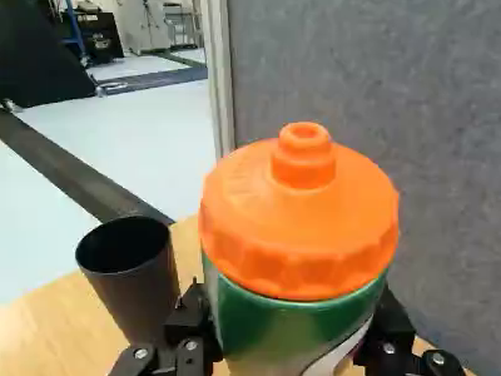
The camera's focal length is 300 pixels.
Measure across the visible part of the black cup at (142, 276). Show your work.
True span ≈ 8.0 cm
Edge pixels: (104, 302), (173, 257)
Span in the image = √((173 − 104)² + (302 − 257)²) = 82 px
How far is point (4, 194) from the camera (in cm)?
186.5
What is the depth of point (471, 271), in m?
0.358
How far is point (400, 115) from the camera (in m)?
0.341
